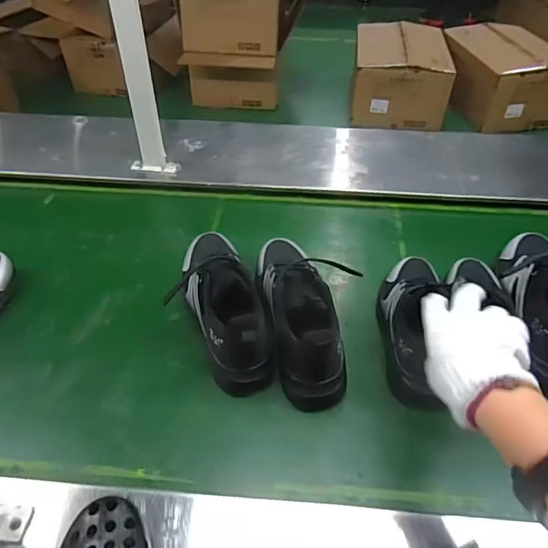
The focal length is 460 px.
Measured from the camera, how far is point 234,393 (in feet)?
1.924

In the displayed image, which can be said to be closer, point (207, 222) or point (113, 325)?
point (113, 325)

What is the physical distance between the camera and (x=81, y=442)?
542mm

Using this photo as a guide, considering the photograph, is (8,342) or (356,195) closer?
(8,342)

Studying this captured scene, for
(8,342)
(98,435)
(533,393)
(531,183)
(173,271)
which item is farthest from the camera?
(531,183)

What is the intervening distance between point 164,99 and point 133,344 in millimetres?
2289

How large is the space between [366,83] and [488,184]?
149.1 centimetres

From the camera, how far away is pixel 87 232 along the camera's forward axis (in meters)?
0.813

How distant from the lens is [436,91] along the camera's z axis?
7.594ft

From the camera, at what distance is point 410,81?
232.4 cm

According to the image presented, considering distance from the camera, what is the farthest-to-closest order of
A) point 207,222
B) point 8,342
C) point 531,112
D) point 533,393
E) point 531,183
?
point 531,112
point 531,183
point 207,222
point 8,342
point 533,393

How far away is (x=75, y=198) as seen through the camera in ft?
2.873

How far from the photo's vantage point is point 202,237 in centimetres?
73.5

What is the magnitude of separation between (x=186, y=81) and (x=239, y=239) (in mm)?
2041

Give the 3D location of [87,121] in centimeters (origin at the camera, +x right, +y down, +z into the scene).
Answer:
(-41.0, -33.7, 100.5)

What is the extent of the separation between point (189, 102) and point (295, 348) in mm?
2419

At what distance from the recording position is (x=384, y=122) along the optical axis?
2511 mm

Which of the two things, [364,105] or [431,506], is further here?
[364,105]

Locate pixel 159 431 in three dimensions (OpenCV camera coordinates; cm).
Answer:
(-13.9, 19.2, 55.5)

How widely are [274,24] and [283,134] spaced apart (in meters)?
1.607

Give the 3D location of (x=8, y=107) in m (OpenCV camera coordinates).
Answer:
(-1.297, -0.814, 2.227)

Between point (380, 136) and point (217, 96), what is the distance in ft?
5.809

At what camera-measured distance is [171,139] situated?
969mm
